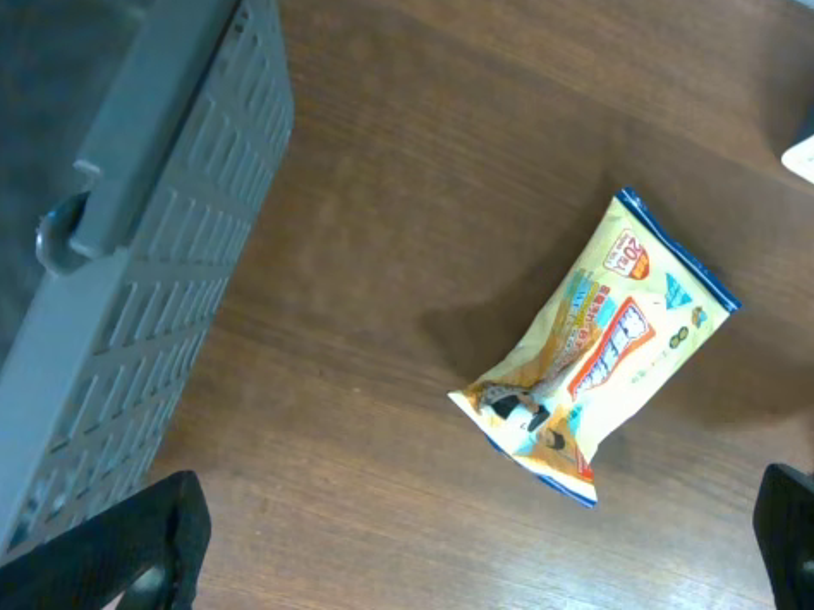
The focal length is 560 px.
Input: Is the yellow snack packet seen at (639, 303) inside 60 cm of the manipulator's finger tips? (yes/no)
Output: yes
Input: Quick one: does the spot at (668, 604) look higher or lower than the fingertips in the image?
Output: lower
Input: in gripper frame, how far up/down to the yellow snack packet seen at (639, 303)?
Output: 11.0 cm down
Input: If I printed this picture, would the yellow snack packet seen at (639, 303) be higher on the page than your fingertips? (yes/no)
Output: yes
